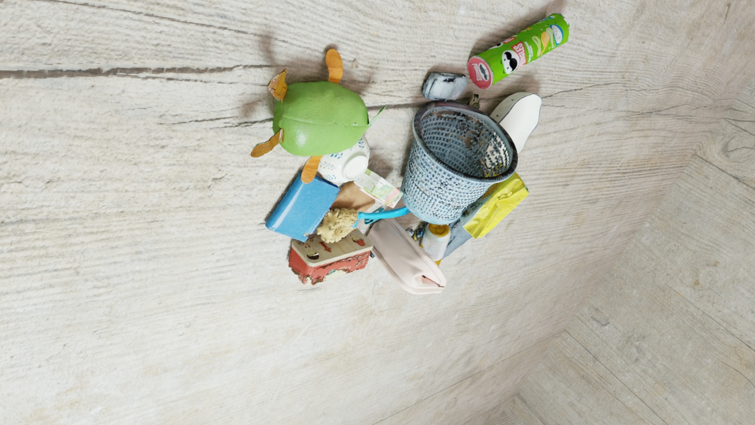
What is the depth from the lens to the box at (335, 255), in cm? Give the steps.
Edges: (288, 265), (372, 246)
Physical size across the view ≈ 18.4 cm
Size in the image = √((372 − 288)² + (265 − 246)²) = 86 px
Focal length ≈ 540 px
Depth = focal length × physical size / size in the image = 540 × 18.4 / 86 = 115.5 cm
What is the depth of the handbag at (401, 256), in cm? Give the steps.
Edges: (374, 223), (438, 293)
Physical size across the view ≈ 22.6 cm
Size in the image = √((438 − 374)² + (293 − 223)²) = 95 px
Depth = focal length × physical size / size in the image = 540 × 22.6 / 95 = 128.5 cm
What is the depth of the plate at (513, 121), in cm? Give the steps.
Edges: (495, 107), (524, 145)
Physical size across the view ≈ 11.6 cm
Size in the image = √((524 − 495)² + (145 − 107)²) = 48 px
Depth = focal length × physical size / size in the image = 540 × 11.6 / 48 = 130.5 cm
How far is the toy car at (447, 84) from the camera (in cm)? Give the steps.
Edges: (422, 84), (465, 88)
Physical size across the view ≈ 8.7 cm
Size in the image = √((465 − 422)² + (88 − 84)²) = 43 px
Depth = focal length × physical size / size in the image = 540 × 8.7 / 43 = 109.3 cm
